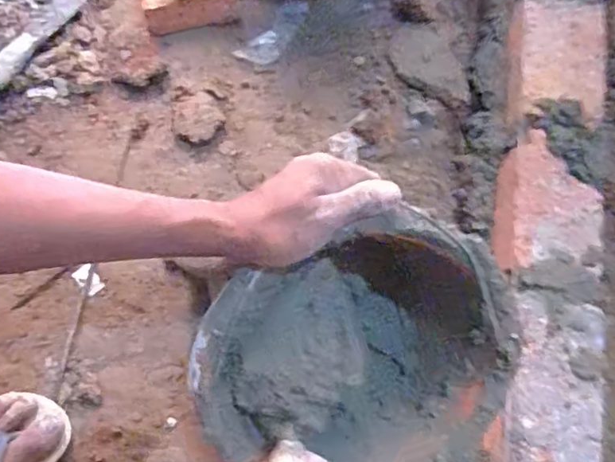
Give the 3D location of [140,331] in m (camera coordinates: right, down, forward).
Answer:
(-0.186, 0.112, 0.637)

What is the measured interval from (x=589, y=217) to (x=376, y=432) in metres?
0.360

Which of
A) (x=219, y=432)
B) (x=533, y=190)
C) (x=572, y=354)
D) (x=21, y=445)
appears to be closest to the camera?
(x=219, y=432)

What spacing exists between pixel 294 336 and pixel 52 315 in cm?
32.9

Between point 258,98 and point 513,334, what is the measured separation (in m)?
0.425

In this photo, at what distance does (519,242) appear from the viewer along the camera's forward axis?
666 mm

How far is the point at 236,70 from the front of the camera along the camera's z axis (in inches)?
29.91

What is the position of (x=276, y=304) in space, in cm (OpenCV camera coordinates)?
(-2.5, 5.7, 45.6)

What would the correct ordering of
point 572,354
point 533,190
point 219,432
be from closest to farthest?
1. point 219,432
2. point 572,354
3. point 533,190

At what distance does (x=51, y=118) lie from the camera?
728 mm

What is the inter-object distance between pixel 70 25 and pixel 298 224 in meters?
0.550

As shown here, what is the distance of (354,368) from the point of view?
446mm

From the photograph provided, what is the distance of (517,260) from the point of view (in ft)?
2.157

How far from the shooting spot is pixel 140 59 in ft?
2.411

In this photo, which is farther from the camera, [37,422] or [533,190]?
[533,190]

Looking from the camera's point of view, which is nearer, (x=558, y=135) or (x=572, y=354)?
(x=572, y=354)

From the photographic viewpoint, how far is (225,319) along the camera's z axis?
438mm

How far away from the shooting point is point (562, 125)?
72.8 cm

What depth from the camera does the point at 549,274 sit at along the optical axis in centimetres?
65.7

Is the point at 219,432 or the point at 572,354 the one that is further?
the point at 572,354

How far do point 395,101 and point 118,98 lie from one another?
34.9 cm

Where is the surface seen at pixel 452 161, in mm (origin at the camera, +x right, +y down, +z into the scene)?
(181, -87, 773)

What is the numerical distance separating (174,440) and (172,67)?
451mm
